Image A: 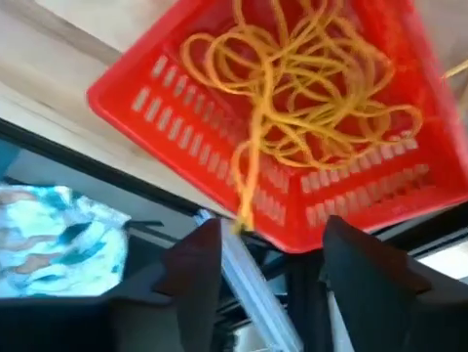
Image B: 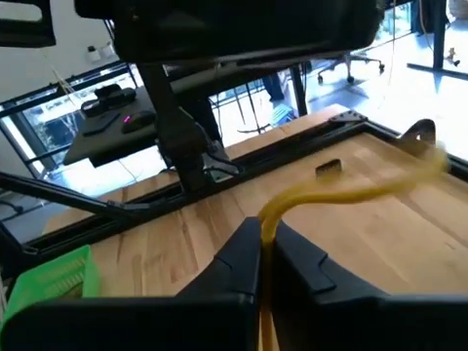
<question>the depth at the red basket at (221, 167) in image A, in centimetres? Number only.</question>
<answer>17.4</answer>
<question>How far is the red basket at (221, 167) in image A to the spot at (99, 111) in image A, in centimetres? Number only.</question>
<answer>6.9</answer>
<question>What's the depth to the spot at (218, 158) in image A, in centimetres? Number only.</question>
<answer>17.5</answer>
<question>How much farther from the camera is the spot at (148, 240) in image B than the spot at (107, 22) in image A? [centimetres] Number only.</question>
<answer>39.7</answer>
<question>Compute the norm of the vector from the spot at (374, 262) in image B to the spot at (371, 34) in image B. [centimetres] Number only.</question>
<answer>37.0</answer>
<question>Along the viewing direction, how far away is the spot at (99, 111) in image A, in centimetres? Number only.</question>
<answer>12.8</answer>
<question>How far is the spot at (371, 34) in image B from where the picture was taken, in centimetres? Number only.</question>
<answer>7.6</answer>
